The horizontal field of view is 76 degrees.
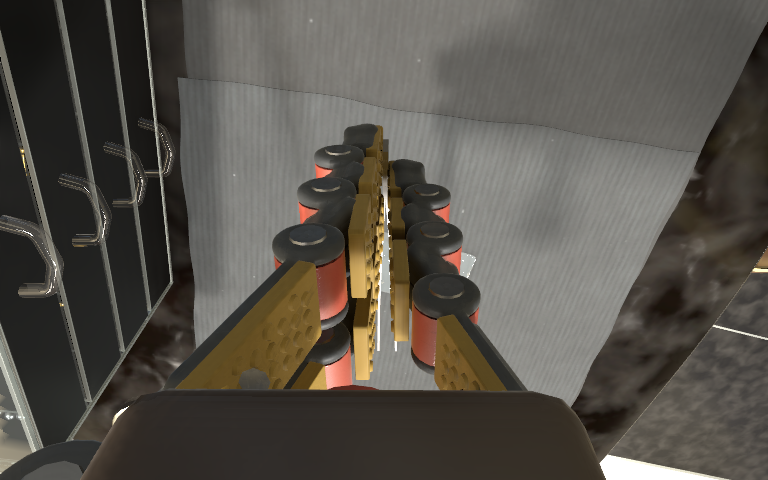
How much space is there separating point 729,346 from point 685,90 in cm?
142.5

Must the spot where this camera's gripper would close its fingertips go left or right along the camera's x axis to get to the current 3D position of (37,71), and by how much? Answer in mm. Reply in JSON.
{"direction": "left", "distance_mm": 134}

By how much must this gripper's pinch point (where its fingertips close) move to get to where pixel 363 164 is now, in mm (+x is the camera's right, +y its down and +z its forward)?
(-6, -9, -29)

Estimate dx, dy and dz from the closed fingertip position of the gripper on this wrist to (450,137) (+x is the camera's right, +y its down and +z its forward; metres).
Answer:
(0.040, -0.050, 0.134)

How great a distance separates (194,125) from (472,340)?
0.262 m

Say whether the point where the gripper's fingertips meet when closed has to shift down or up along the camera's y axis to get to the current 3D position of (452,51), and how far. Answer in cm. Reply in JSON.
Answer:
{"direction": "up", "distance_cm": 9.3}

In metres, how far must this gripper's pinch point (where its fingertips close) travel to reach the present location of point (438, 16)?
0.150

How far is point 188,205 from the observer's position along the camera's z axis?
331mm

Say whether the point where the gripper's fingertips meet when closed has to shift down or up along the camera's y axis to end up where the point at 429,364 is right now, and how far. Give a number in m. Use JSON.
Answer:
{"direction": "down", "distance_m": 0.040}

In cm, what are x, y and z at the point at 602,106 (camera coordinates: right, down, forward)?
(12.9, -7.9, 29.1)

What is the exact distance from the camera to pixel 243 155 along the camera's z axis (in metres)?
0.312

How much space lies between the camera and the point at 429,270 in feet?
0.383

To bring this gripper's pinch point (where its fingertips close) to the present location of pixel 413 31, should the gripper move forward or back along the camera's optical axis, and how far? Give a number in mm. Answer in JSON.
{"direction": "forward", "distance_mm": 103}

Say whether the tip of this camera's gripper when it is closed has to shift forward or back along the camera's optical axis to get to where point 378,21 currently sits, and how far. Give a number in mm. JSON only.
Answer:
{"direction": "forward", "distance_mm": 101}

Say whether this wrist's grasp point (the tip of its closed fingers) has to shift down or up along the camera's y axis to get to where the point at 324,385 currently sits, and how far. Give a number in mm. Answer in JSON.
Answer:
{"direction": "down", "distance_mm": 45}

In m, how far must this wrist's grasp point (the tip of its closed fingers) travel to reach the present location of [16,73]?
0.143

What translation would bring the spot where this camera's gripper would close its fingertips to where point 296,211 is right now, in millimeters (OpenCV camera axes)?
(-59, -7, 164)

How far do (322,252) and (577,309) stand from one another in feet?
1.048

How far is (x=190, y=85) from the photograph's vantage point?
11.38 inches

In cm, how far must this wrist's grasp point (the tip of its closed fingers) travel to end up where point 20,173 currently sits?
14.1
